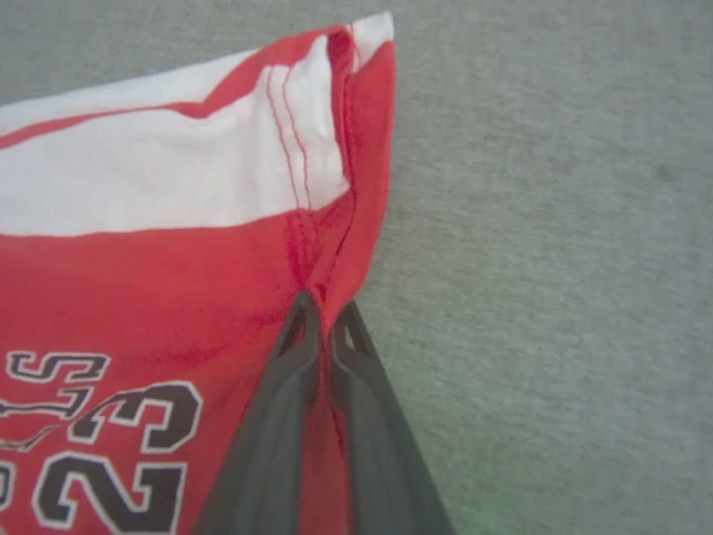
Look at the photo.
Of the surface at (666, 128) and the surface at (26, 280), the one nearer the lens is the surface at (26, 280).
The surface at (627, 362) appears at a camera distance of 4.1 inches.
The camera is separated from the surface at (435, 50) by 4.8 inches.
Measured in 3D, the distance from the surface at (607, 215) to the surface at (435, 50) is 2.9 inches.
